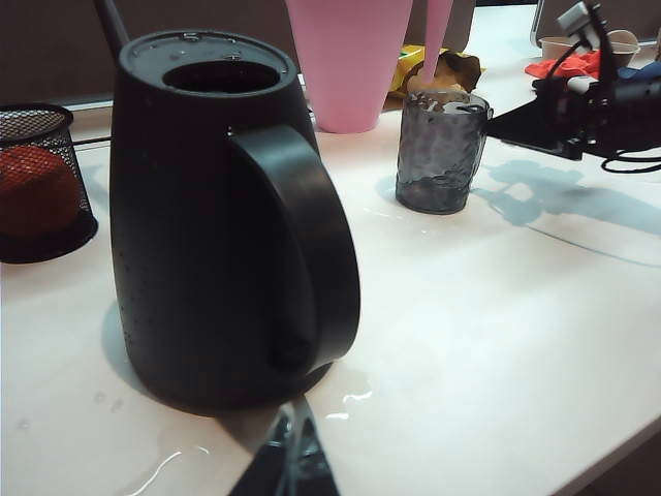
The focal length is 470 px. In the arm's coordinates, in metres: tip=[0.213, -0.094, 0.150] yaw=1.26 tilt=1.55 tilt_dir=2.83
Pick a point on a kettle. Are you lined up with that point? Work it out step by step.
Kettle: pixel (212, 222)
Going straight down, the gripper lands: below the image
Offset right in the image ≈ -0.048 m
Offset up in the image ≈ 0.119 m
Image right, in the arm's axes = (cos(yaw), sin(yaw)) = (cos(1.26), sin(1.26)) = (0.306, 0.952)
Image up, in the arm's axes = (-sin(yaw), cos(yaw)) = (-0.952, 0.306)
Move = offset right * image right + offset up * image up = -0.048 * (0.306, 0.952) + 0.119 * (-0.952, 0.306) = (-0.128, -0.009) m
Target = tip + move = (0.213, -0.094) + (-0.128, -0.009) = (0.085, -0.103) m
Length of the move = sqrt((-0.128)^2 + (-0.009)^2) = 0.128 m
Lined up (within 0.02 m)? 0.128 >= 0.02, so no
